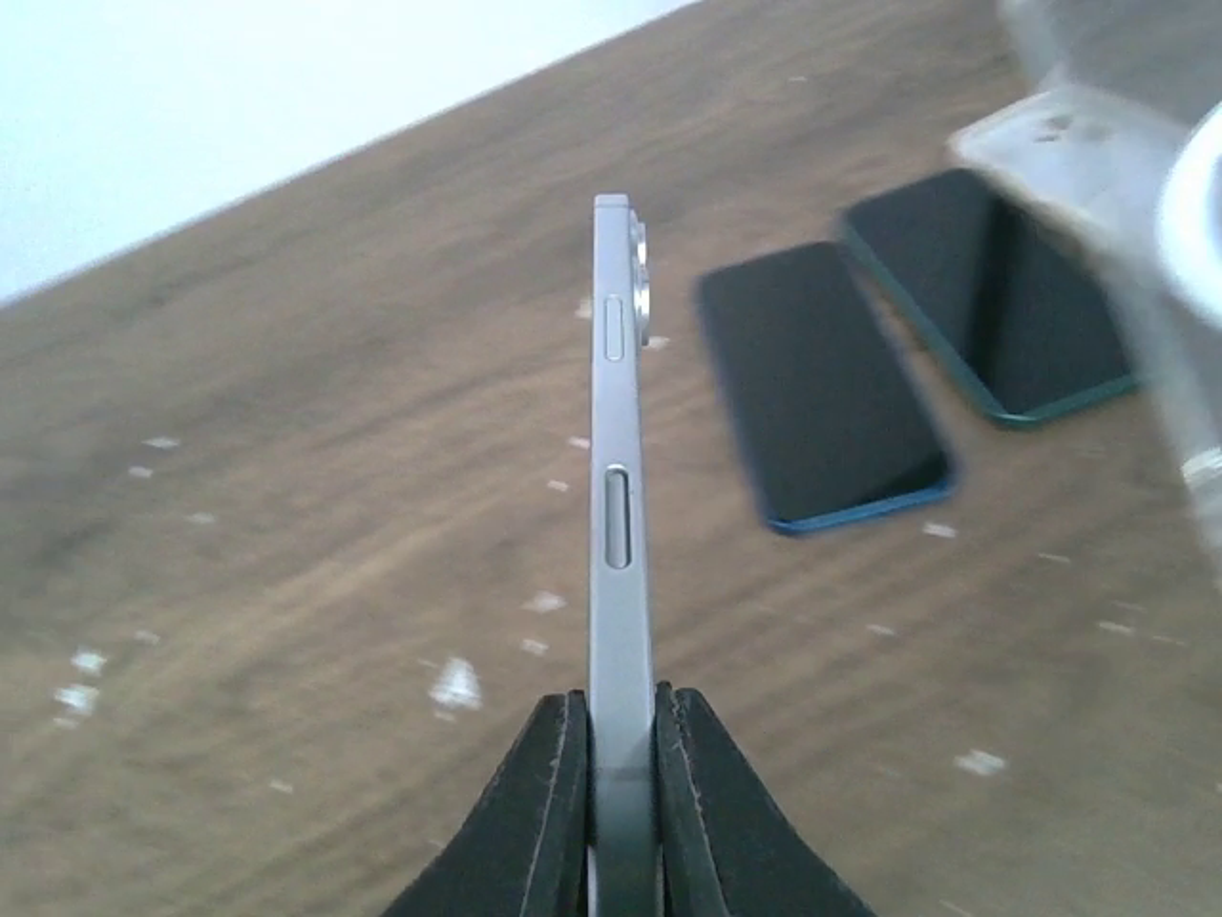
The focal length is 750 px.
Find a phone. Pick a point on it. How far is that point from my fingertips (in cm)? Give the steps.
Where the fingertips would meet: pixel (623, 737), depth ≈ 9.5 cm
Phone: pixel (842, 444), depth ≈ 28.0 cm
Ahead = object depth − fingertip depth = 28.0 − 9.5 = 18.5 cm
Right of the fingertips ≈ 8.3 cm
Down from the fingertips ≈ -4.2 cm
Total distance = √(ahead² + right² + down²) = √(18.5² + 8.3² + (-4.2)²) = 20.7 cm
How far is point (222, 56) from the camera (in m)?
0.48
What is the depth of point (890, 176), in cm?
38.3
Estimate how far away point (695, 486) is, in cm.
29.2
